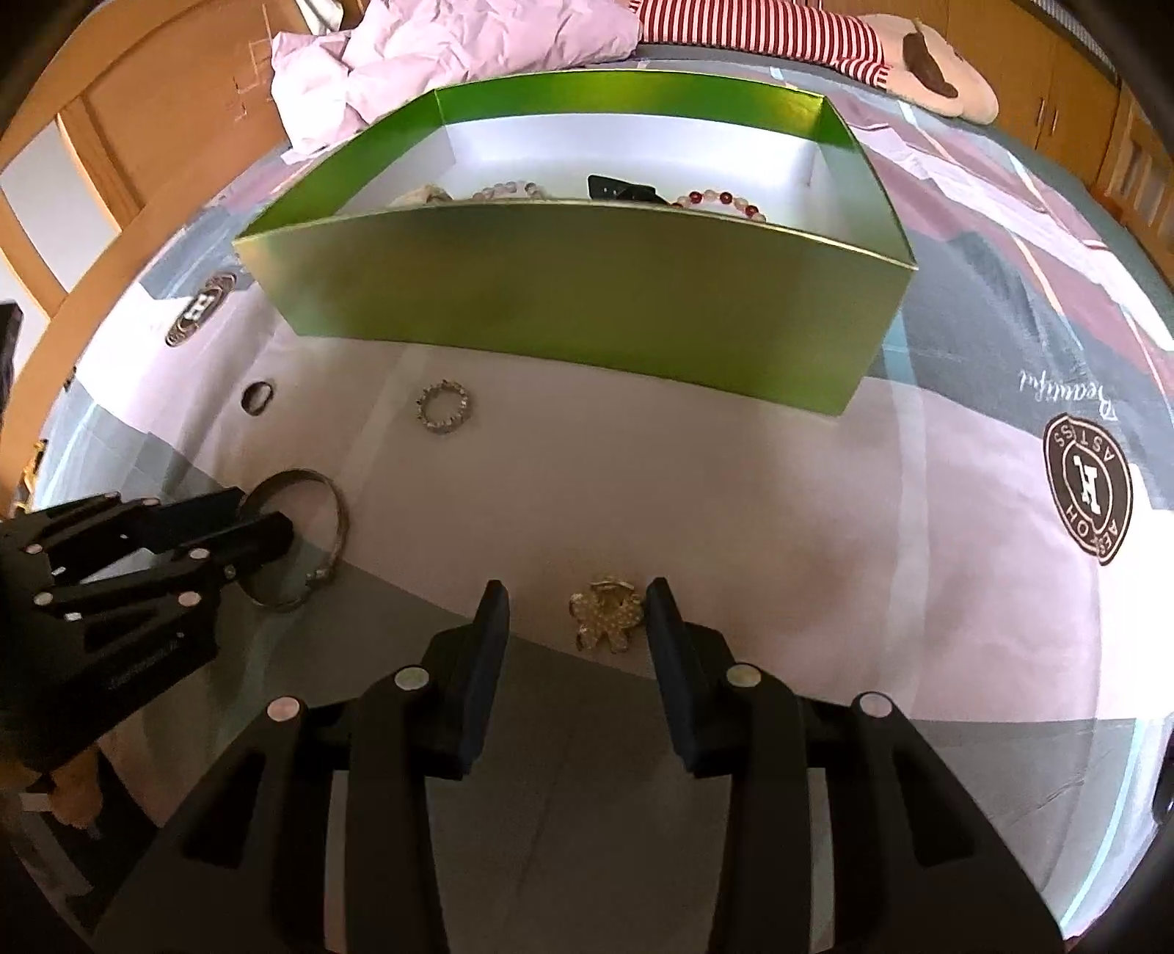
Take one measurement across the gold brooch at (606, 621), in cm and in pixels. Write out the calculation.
Actual size ~ 2.0 cm
Opposite edges: (606, 578), (606, 646)
Apparent size = 646 - 578 = 68 px
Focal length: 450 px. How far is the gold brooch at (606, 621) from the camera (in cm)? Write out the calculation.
Depth = focal length * actual size / apparent size = 450 * 2.0 / 68 = 13.2 cm
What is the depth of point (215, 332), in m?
0.234
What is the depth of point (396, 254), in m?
0.139
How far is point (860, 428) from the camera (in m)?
0.145
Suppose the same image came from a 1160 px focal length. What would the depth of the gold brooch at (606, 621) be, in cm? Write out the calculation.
Depth = focal length * actual size / apparent size = 1160 * 2.0 / 68 = 34.1 cm
